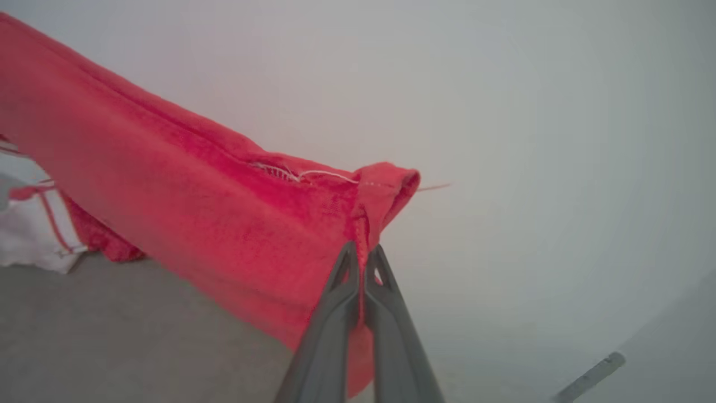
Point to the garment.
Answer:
[224,212]

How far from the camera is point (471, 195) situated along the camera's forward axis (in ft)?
0.894

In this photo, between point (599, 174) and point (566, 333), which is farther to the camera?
point (566, 333)

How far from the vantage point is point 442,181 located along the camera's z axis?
272mm

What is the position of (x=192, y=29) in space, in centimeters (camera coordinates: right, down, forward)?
(-20.2, -21.1, 33.1)

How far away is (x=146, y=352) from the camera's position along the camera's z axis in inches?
7.52

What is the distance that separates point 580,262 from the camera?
0.279 m

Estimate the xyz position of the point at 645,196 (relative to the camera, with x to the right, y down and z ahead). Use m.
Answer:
(0.259, -0.004, 0.235)

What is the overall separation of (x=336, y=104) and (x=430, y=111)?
88 millimetres

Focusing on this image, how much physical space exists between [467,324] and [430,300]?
6.5 centimetres

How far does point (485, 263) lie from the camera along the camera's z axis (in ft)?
1.002

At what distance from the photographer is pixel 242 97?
0.285m

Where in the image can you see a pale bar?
(588,377)

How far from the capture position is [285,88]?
27.0cm

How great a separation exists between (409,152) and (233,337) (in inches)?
8.69

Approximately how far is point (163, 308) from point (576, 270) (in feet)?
1.305

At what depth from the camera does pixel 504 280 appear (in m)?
0.310

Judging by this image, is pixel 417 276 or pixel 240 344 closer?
pixel 240 344
